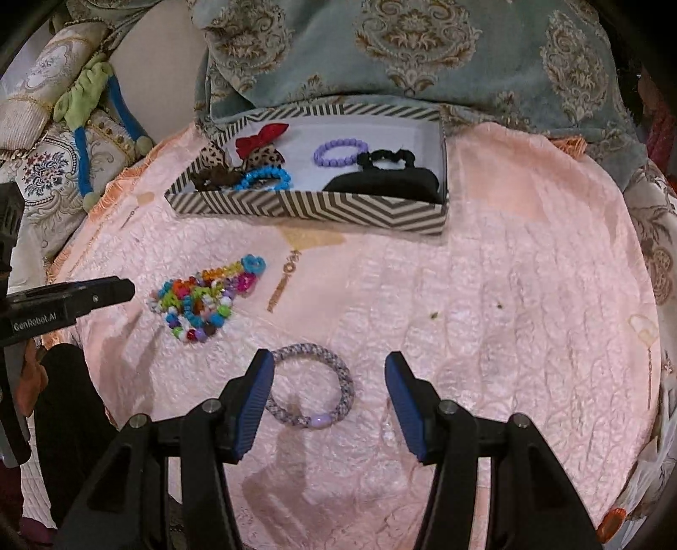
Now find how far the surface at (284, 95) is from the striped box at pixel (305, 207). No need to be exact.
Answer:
They're about 0.33 metres apart.
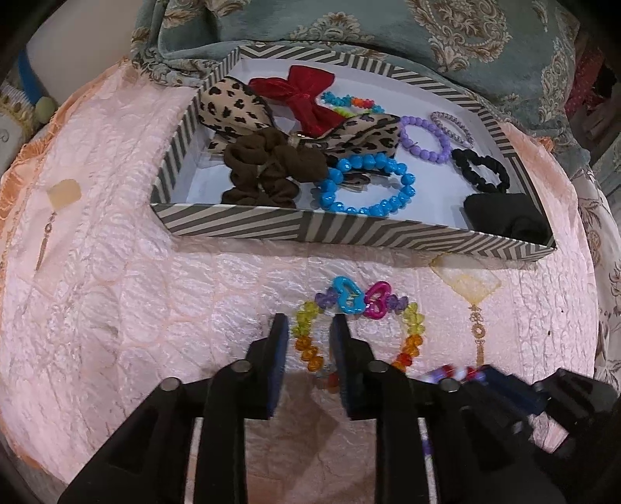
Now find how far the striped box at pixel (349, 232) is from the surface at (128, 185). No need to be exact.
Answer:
They're about 0.15 metres apart.
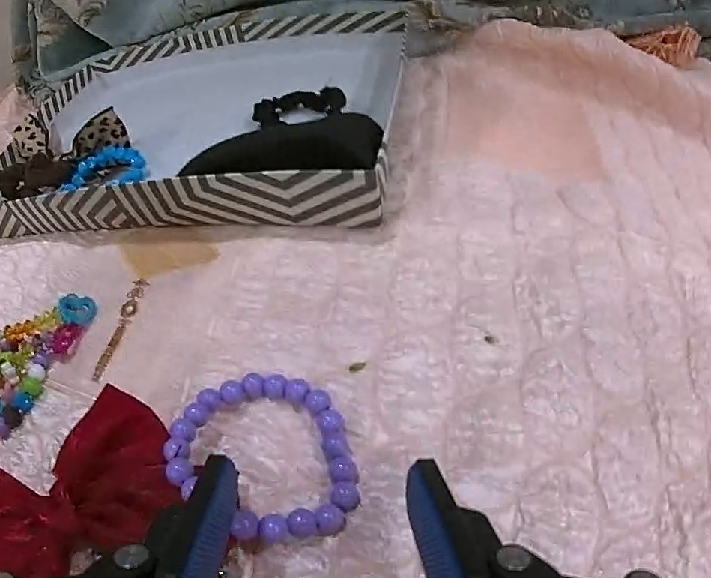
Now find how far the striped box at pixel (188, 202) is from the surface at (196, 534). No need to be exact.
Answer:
They're about 0.18 metres apart.
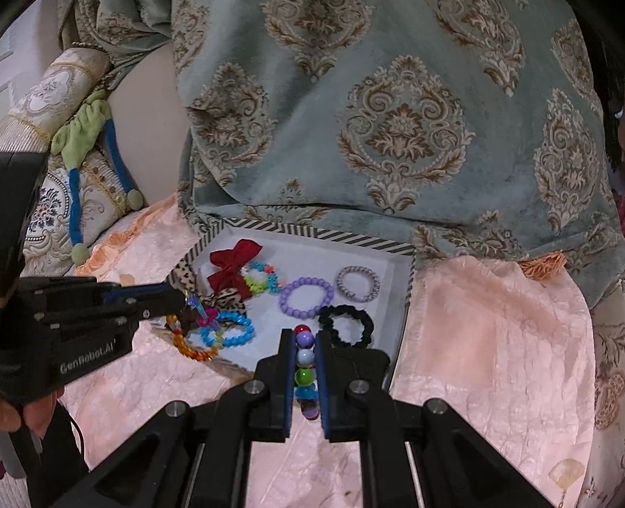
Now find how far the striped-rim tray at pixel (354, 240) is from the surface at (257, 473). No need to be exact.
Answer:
They're about 0.31 metres apart.
